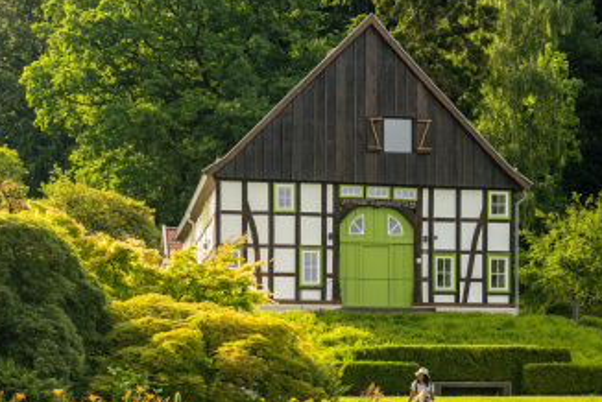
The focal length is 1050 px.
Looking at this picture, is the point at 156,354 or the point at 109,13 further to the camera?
the point at 109,13

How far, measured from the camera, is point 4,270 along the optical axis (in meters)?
10.5

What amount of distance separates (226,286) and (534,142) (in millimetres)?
22857

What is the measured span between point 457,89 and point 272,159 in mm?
12149

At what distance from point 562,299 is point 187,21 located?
16.8 metres

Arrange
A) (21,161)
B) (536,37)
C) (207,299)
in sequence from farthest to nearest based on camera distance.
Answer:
(21,161)
(536,37)
(207,299)

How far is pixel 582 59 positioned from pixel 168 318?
38.3 metres

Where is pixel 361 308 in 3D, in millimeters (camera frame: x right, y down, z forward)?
(1523, 2756, 26813)

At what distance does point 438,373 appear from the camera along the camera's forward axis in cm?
2039

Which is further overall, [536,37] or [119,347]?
[536,37]

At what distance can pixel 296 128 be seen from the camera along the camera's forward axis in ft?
92.0

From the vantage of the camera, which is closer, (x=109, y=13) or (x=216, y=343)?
(x=216, y=343)

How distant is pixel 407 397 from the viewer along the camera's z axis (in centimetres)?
1828

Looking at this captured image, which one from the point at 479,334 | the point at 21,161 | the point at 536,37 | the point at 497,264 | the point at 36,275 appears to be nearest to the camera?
the point at 36,275

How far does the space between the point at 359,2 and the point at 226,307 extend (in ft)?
115

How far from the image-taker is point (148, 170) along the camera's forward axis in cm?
3901

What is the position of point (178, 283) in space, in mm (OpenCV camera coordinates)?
(-1654, 1106, 14030)

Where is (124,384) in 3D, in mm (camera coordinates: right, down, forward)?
(-1754, 1829, 10278)

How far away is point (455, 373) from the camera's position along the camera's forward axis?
2043 cm

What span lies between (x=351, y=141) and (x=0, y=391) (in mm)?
19552

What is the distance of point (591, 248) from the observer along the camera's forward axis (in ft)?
98.3

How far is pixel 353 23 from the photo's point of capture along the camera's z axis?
1747 inches

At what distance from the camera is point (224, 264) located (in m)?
14.7
